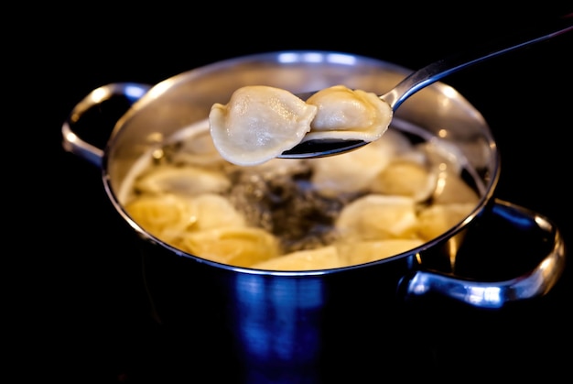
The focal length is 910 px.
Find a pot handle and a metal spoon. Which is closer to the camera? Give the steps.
Pot handle: at (503, 287), depth ≈ 39.6 cm
Metal spoon: at (432, 77), depth ≈ 46.2 cm
Compare the depths: 39.6 < 46.2
Closer to the camera: pot handle
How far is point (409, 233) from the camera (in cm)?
51.3
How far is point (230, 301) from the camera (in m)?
0.404
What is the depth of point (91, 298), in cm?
52.7
